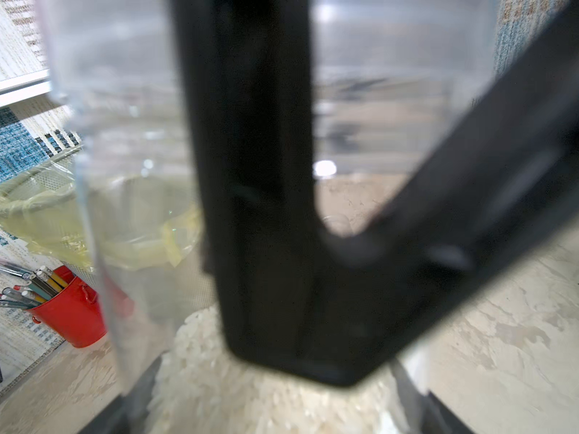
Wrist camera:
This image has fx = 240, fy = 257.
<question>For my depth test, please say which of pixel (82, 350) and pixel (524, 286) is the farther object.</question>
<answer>pixel (82, 350)</answer>
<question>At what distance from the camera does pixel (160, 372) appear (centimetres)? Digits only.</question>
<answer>8.6</answer>
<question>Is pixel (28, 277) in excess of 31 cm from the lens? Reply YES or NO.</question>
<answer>YES</answer>
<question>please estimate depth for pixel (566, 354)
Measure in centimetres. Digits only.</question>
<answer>27.8</answer>
